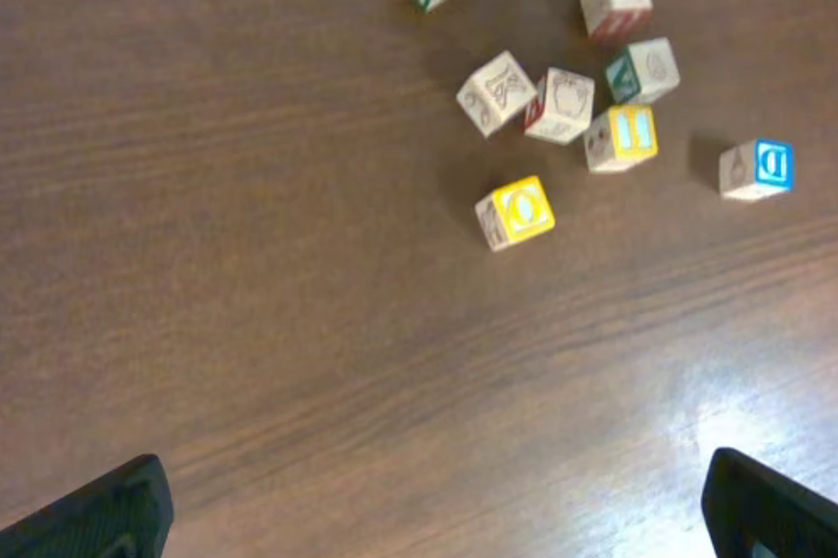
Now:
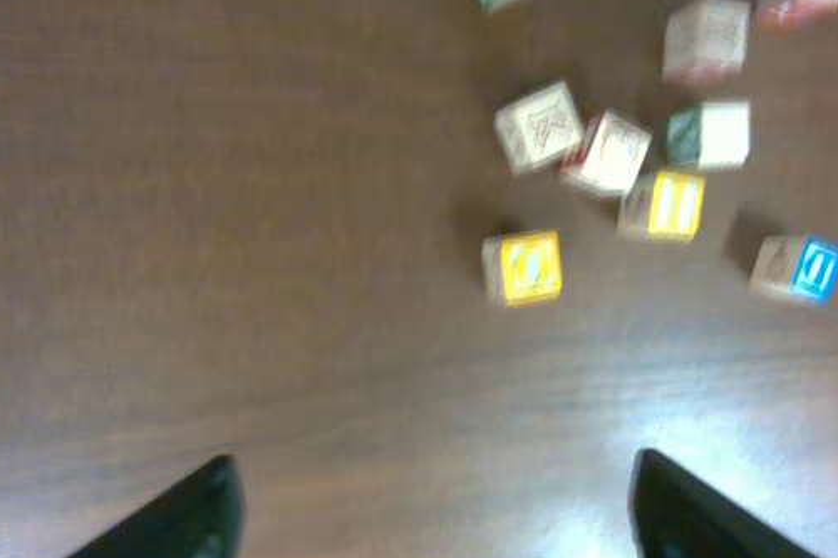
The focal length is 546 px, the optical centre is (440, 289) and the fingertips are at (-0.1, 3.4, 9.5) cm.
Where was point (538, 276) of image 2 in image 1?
[531, 217]
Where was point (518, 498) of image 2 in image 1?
[572, 439]
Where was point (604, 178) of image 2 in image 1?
[564, 122]
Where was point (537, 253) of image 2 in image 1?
[525, 196]
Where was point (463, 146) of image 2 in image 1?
[435, 126]
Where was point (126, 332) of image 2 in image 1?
[172, 350]
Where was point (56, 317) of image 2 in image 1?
[106, 348]
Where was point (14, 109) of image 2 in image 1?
[42, 168]
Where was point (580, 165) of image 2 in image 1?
[541, 114]
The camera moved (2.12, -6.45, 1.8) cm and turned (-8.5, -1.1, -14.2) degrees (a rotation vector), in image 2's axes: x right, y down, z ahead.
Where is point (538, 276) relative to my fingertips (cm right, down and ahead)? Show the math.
In image 1: (531, 217)
Lens distortion: small
Corrected for the turn = (531, 217) rotated by (8.5, 1.1, 14.2) degrees = (570, 160)
Disparity in y = 160 - 276 = -116 px
Pixels from centre = 160 - 289 = -129 px
Depth = (focal length * move down - pixels from centre * move ahead) / disparity = (546 * (-6.45) - (-129) * 1.8) / (-116) = (-3521.7 - (-232.2)) / (-116) = -3289.5 / (-116) = 28.4 cm
Right of the camera = (x - centre x) * depth / focal length = (538 - 440) * 28.4 / 546 = 5.1 cm
Down from the camera = (y - centre y) * depth / focal length = (276 - 289) * 28.4 / 546 = -0.7 cm
Offset = (right, down, depth) - fingertips = (5.1, -0.7, 28.4) - (-0.1, 3.4, 9.5) = (5.2, -4.1, 18.9) cm
If I closed now, would that point be between the fingertips? no
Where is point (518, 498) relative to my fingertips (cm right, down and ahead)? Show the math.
In image 1: (572, 439)
Lens distortion: small
Corrected for the turn = (572, 439) rotated by (8.5, 1.1, 14.2) degrees = (549, 384)
Disparity in y = 384 - 498 = -114 px
Pixels from centre = 384 - 289 = 95 px
Depth = (focal length * move down - pixels from centre * move ahead) / disparity = (546 * (-6.45) - 95 * 1.8) / (-114) = (-3521.7 - 171) / (-114) = -3692.7 / (-114) = 32.4 cm
Right of the camera = (x - centre x) * depth / focal length = (518 - 440) * 32.4 / 546 = 4.6 cm
Down from the camera = (y - centre y) * depth / focal length = (498 - 289) * 32.4 / 546 = 12.4 cm
Offset = (right, down, depth) - fingertips = (4.6, 12.4, 32.4) - (-0.1, 3.4, 9.5) = (4.7, 9.0, 22.9) cm
If I closed now, would that point be between the fingertips? no
